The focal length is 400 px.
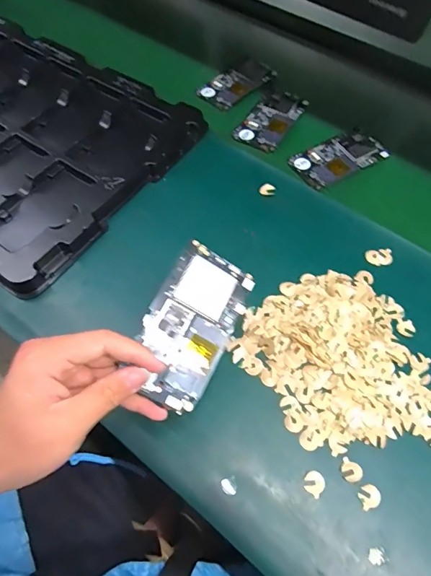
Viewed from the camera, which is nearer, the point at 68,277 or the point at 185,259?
the point at 185,259

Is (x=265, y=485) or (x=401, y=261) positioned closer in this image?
(x=265, y=485)

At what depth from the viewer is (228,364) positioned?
398mm

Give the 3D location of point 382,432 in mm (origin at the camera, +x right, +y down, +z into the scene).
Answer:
(149, 129, 362)

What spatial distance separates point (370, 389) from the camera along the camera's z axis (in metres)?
0.381

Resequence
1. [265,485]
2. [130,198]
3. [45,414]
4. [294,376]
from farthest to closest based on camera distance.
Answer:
[130,198] > [294,376] > [265,485] > [45,414]

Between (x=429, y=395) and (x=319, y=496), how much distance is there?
0.141 metres

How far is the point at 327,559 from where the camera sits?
321mm

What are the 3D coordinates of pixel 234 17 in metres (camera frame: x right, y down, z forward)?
(0.038, -0.536, 0.804)

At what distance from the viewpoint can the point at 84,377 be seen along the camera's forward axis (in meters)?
0.299

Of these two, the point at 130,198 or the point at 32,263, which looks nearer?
the point at 32,263

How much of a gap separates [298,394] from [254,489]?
9.2cm

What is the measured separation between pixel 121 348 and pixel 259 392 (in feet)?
0.518

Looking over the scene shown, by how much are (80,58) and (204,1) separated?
31.7 cm

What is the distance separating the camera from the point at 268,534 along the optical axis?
333 mm

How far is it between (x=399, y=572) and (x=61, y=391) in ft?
0.975

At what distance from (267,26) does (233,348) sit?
0.712 meters

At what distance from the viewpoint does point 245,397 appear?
15.10 inches

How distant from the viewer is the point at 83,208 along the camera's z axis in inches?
18.52

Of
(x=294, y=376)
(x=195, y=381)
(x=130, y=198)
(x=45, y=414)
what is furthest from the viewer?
(x=130, y=198)

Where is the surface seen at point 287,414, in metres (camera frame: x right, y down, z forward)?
(0.067, 0.117, 0.373)

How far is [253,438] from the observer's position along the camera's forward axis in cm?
36.6

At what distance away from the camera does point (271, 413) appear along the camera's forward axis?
376 mm
